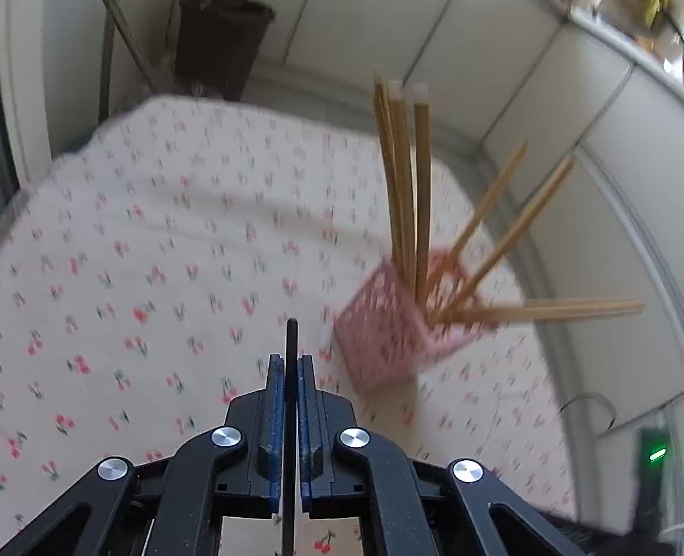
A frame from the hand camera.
How far from the camera would you say the spot at (533, 253) is? (Unit: centimeters) Answer: Looking through the camera, the spot at (533, 253) is about 101.0 cm away.
Could you check which is nearer to the camera, the spot at (407, 428) or the spot at (314, 222)? Answer: Out of the spot at (407, 428) and the spot at (314, 222), closest to the camera is the spot at (407, 428).
In the actual world, the spot at (533, 253) is how far from the spot at (314, 222)? (Unit: centimeters) Answer: The distance of the spot at (533, 253) from the spot at (314, 222) is about 89.4 cm.
If you measured straight from the spot at (407, 428) to the spot at (326, 545) with a ruler, what would you get? (Unit: centimeters) Answer: distance from the spot at (407, 428) to the spot at (326, 545) is roughly 11.9 cm
